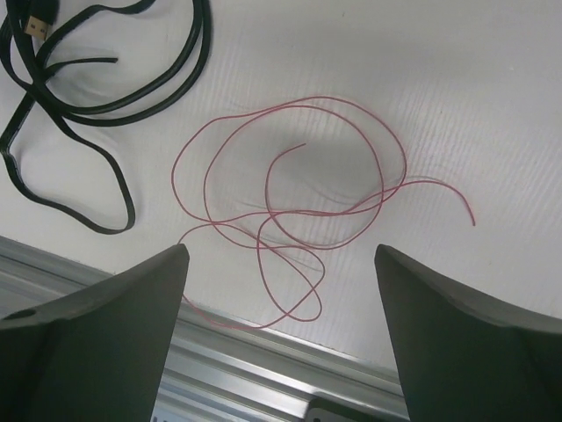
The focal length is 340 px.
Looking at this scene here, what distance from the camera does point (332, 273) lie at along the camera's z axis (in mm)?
255

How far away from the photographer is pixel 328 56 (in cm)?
21.4

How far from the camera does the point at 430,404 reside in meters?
0.10

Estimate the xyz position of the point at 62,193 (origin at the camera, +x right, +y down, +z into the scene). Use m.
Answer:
(-0.185, -0.018, 0.286)

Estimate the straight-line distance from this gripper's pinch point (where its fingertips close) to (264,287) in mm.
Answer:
128

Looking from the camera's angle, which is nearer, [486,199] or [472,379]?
[472,379]

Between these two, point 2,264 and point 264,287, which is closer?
point 264,287

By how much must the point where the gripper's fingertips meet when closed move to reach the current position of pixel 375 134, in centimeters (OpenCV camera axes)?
(6.2, -7.0, 7.1)

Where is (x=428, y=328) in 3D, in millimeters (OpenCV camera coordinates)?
(41, 32, 96)

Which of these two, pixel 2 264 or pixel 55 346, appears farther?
pixel 2 264

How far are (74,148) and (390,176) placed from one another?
0.24 meters

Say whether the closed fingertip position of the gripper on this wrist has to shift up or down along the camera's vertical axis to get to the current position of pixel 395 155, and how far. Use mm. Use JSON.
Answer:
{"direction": "up", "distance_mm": 57}

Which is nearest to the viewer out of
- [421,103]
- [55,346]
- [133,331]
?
[55,346]

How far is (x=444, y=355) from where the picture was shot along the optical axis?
0.09 meters

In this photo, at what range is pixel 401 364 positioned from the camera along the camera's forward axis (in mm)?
118

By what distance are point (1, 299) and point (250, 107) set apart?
322mm

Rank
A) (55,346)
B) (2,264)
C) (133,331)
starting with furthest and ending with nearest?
(2,264) → (133,331) → (55,346)

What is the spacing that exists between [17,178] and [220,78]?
0.659 feet

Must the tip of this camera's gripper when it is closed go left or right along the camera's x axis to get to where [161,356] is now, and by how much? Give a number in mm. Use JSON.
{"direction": "left", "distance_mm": 41}

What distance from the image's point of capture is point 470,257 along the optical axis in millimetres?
230

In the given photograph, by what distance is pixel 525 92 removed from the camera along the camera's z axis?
0.646ft

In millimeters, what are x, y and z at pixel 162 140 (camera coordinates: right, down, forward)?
(-88, -56, 253)

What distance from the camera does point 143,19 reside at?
0.757 feet

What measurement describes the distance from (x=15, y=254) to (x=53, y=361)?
0.33 metres

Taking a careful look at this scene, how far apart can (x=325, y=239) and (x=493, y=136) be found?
4.91 inches

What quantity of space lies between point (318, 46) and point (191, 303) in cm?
22.1

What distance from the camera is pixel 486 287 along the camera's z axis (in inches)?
9.20
